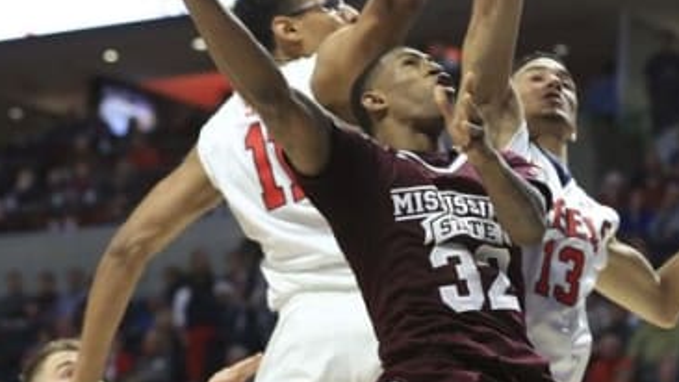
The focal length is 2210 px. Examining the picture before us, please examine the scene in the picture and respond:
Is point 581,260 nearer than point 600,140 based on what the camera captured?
Yes

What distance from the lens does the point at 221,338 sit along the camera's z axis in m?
17.7

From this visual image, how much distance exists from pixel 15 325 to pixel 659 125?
603cm

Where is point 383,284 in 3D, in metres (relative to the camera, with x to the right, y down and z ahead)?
(0.09, 0.20, 4.75)

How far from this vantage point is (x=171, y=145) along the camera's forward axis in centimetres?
2226

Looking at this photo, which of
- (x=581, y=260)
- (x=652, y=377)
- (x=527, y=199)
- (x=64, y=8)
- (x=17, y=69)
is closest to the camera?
(x=527, y=199)

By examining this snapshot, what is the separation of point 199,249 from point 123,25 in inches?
91.6

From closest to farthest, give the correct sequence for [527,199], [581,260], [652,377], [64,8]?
[527,199] → [581,260] → [652,377] → [64,8]

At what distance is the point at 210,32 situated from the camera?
454cm

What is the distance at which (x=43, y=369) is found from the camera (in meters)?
6.60

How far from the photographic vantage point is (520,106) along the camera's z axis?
18.0ft

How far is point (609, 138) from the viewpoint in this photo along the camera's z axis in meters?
20.2

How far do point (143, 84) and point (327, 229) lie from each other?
67.1 ft

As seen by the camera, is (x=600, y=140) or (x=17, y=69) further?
(x=17, y=69)

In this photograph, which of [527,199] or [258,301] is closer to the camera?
[527,199]

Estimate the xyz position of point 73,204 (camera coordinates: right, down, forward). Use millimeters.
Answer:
(-2638, 139, 22173)

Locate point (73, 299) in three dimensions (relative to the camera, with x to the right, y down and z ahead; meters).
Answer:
(-2.40, 0.98, 20.20)

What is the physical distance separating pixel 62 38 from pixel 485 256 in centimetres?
1713

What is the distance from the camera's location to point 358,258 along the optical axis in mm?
4801

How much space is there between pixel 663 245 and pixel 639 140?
3.11 metres

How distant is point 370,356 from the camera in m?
5.07

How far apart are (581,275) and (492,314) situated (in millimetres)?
862

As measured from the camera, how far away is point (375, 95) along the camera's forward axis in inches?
198
